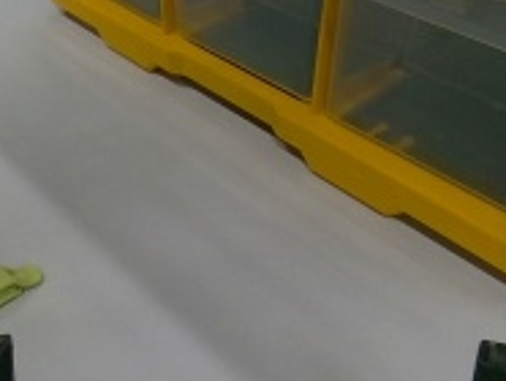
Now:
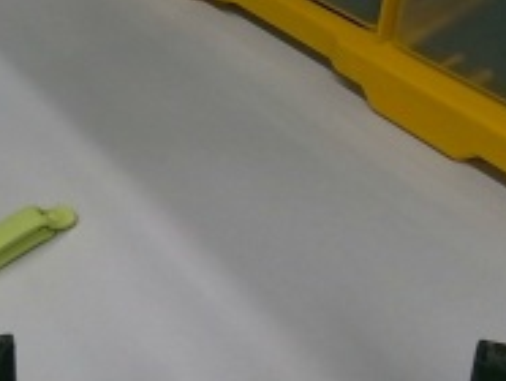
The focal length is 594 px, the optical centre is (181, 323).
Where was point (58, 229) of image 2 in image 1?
[26, 287]
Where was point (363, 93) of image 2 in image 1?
[302, 157]
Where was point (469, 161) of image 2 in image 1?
[397, 217]
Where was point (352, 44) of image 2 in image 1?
[290, 115]
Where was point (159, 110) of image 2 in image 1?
[118, 174]
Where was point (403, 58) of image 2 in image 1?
[336, 127]
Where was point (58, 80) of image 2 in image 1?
[23, 147]
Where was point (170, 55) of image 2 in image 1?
[127, 124]
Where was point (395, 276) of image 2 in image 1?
[336, 322]
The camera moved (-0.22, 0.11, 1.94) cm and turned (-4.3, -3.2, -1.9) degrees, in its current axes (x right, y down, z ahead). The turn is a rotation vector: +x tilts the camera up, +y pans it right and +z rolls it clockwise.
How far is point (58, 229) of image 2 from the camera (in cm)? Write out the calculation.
In image 1: (26, 287)
Lens distortion: small
Without the rotation = (26, 287) rotated by (4.3, 3.2, 1.9) degrees = (62, 238)
Shift in y = 238 - 229 = 9 px, too small to triangulate
Depth: about 25.0 cm
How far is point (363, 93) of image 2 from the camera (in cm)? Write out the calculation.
In image 1: (302, 157)
Lens distortion: small
Without the rotation = (302, 157) rotated by (4.3, 3.2, 1.9) degrees = (347, 110)
Shift in y = 110 - 93 = 17 px
Pixels from centre = 110 - 323 = -213 px
Depth = (focal length * move down - pixels from centre * move ahead) / shift = (594 * 0.11 - (-213) * 1.94) / 17 = (65.34 - (-413.22)) / 17 = 478.56 / 17 = 28.2 cm
